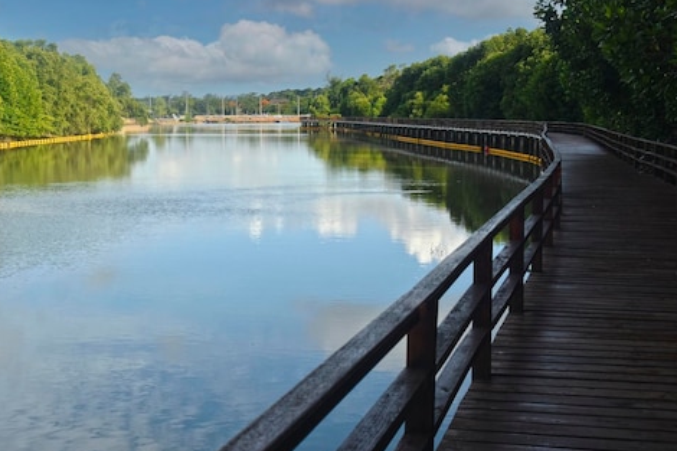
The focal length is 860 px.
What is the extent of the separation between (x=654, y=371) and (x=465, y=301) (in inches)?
62.5

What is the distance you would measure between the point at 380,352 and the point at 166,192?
3137 cm

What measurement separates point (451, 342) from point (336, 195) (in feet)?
91.1

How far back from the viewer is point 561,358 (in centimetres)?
557

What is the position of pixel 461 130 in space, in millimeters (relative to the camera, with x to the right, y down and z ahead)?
(8406, -6500, 59275)

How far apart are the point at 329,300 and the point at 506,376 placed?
30.5 ft

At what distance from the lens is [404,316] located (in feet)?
9.52

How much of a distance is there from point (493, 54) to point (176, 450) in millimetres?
65277

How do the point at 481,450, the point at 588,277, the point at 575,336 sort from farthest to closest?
the point at 588,277 > the point at 575,336 > the point at 481,450

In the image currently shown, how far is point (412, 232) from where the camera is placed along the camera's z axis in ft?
72.6

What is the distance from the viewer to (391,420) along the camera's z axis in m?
2.71

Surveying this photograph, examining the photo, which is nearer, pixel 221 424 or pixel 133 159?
pixel 221 424

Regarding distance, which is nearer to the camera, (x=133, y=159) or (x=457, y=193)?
(x=457, y=193)

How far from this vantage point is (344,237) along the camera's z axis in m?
21.4

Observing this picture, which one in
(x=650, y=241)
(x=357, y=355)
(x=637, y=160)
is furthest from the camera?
(x=637, y=160)

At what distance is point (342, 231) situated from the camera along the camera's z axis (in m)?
22.4

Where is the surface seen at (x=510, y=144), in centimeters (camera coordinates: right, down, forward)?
(1093, -513, 5526)

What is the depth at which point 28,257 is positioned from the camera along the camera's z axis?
17.8 meters

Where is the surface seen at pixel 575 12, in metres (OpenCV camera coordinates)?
(6.22, -5.60, 22.83)

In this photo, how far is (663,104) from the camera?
2172 centimetres

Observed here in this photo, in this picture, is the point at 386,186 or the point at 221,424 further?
the point at 386,186

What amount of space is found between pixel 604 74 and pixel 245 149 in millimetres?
52432

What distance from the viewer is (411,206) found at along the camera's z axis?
27.9 metres
